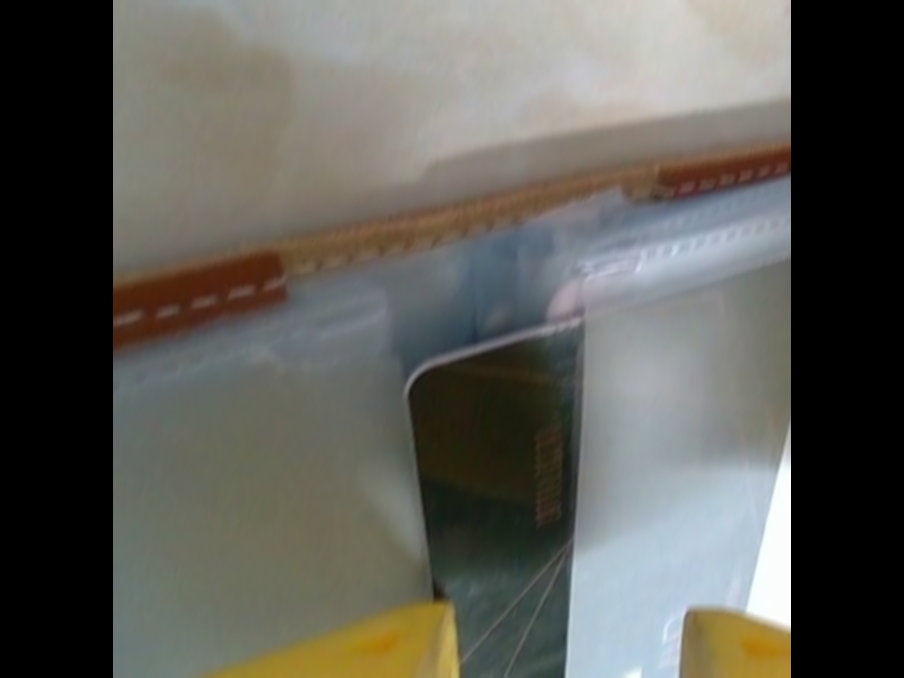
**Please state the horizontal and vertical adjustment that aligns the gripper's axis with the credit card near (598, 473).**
Right: 0.3 cm / up: 1.5 cm.

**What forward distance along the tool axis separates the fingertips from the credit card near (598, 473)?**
1.4 cm.

